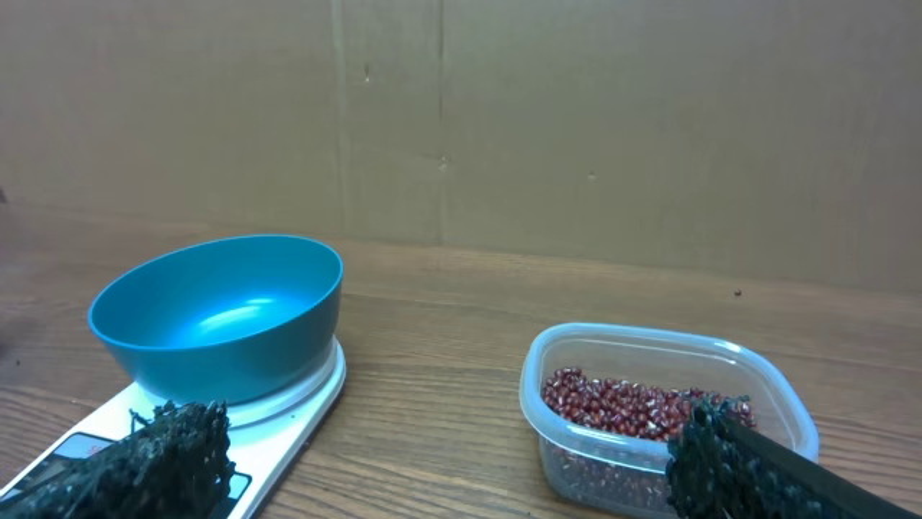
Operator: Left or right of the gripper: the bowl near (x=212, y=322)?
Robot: Left
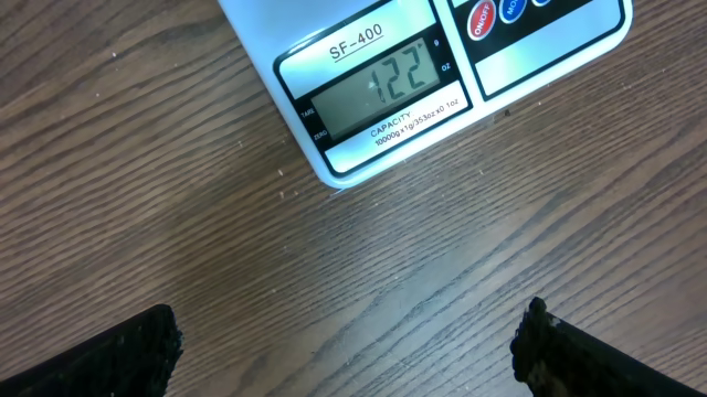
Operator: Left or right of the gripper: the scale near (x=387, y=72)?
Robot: Right
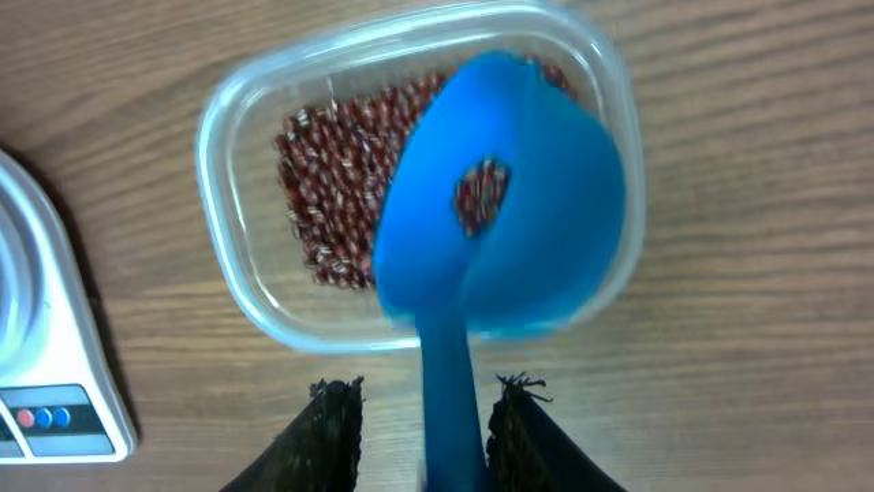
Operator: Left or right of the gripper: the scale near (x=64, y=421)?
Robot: Left
